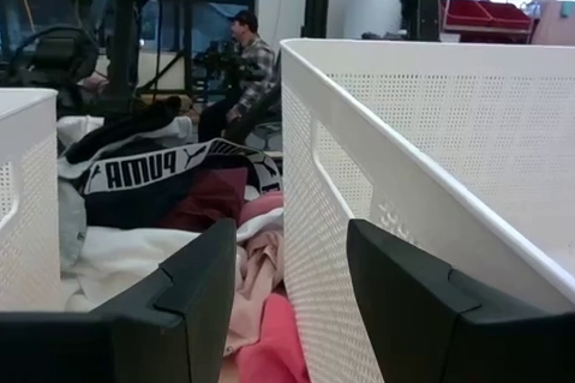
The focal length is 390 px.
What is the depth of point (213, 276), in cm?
7.3
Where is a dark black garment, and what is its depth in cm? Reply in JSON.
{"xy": [155, 118], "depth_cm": 49.6}
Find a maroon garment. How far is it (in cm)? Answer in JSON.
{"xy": [214, 202], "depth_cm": 41.3}
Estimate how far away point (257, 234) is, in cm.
38.0
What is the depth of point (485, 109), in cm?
32.9
